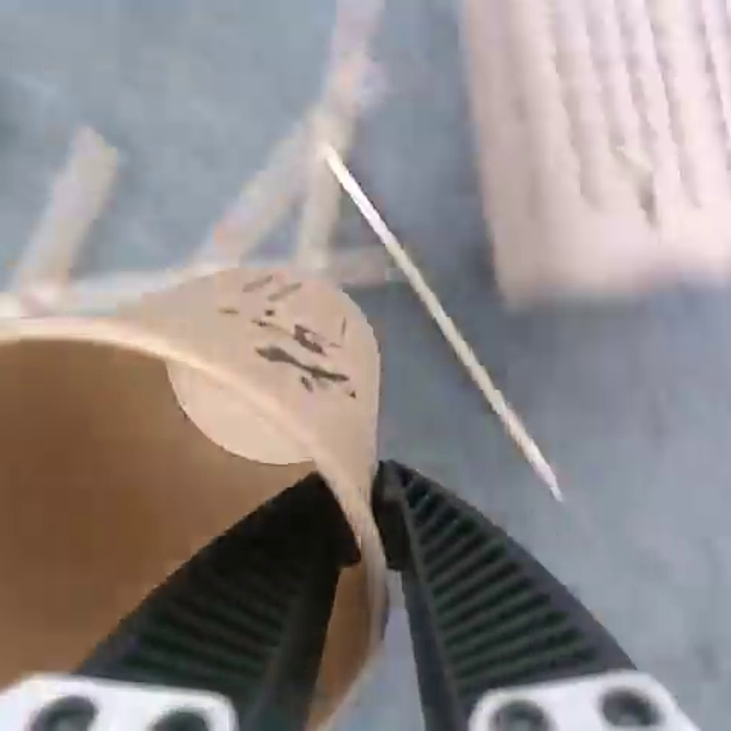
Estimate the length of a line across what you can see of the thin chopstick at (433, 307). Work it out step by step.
True size: about 19.7 cm
Endpoints: (326, 148), (562, 497)
Size in the image = sqrt((562 - 326)^2 + (497 - 148)^2) = 421 px
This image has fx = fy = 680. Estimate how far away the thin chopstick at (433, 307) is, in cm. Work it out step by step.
Depth = focal length * true size / size in the image = 680 * 19.7 / 421 = 31.8 cm
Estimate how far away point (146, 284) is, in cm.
28.3
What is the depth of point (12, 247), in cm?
27.0
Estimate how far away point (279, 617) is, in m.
0.092
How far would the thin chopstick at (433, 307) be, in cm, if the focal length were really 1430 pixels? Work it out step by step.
Depth = focal length * true size / size in the image = 1430 * 19.7 / 421 = 66.9 cm
